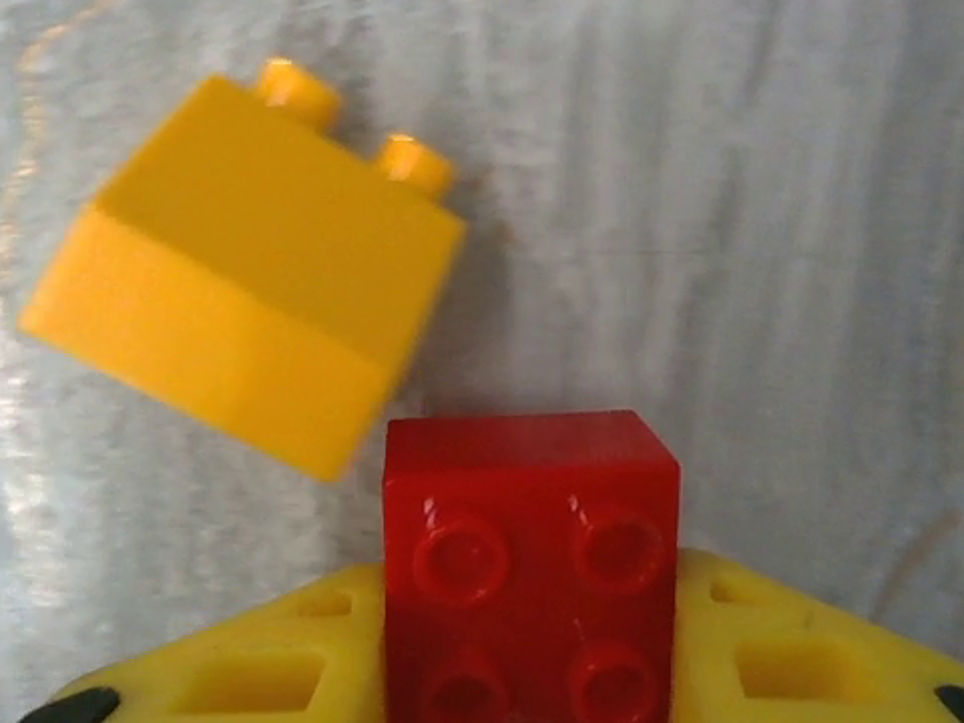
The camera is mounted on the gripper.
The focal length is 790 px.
Before I do anything, I need to know how wide the tilted orange brick at pixel (244,276) is. ~3.1 cm
In this picture, how far from the camera is the red brick at pixel (531,597)? ~8.1 cm
